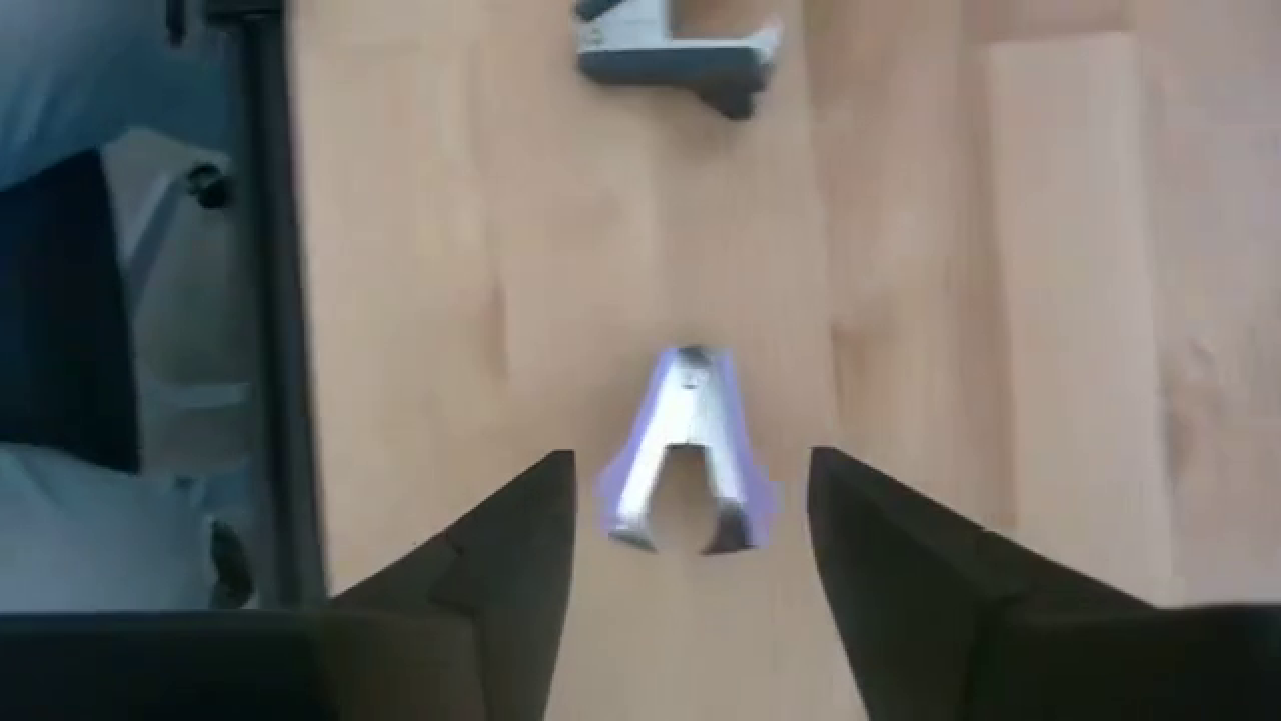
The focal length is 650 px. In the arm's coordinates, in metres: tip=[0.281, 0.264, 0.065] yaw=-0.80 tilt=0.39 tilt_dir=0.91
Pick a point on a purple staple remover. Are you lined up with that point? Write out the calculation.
Purple staple remover: pixel (691, 409)
Where the gripper would land: (689, 441)
Gap right in the picture ≈ 0.001 m
Gap up in the picture ≈ 0.008 m
Picture right, in the arm's axes = (cos(yaw), sin(yaw)) = (cos(-0.80), sin(-0.80)) = (0.697, -0.717)
Picture up, in the arm's axes = (-sin(yaw), cos(yaw)) = (0.717, 0.697)
Move = gap right × picture right + gap up × picture up = 0.001 × (0.697, -0.717) + 0.008 × (0.717, 0.697) = (0.006, 0.005) m
Target = tip + move = (0.281, 0.264) + (0.006, 0.005) = (0.287, 0.269) m
Length of the move = √(0.006² + 0.005²) = 0.008 m
Lined up (within 0.02 m)? 0.008 < 0.02, so yes
